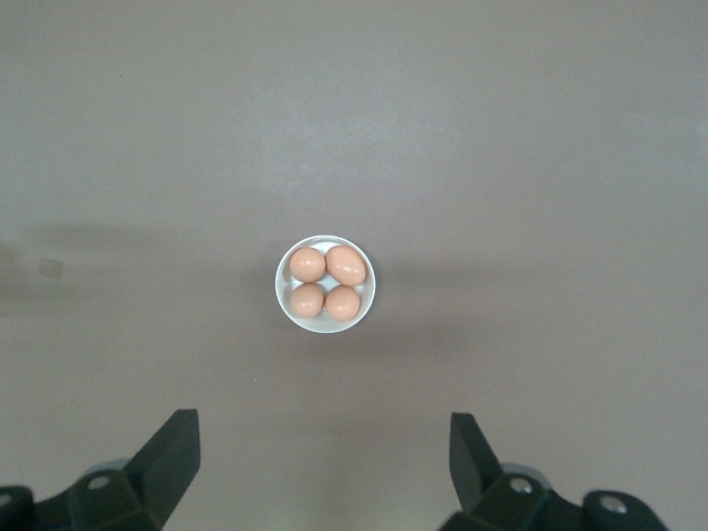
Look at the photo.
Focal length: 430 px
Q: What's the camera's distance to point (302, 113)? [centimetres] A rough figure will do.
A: 52 centimeters
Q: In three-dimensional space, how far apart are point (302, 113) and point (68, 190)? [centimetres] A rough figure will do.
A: 31 centimeters
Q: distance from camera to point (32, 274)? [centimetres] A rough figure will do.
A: 55 centimeters
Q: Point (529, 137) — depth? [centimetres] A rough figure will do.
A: 52 centimeters
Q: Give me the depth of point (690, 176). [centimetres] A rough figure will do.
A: 53 centimeters
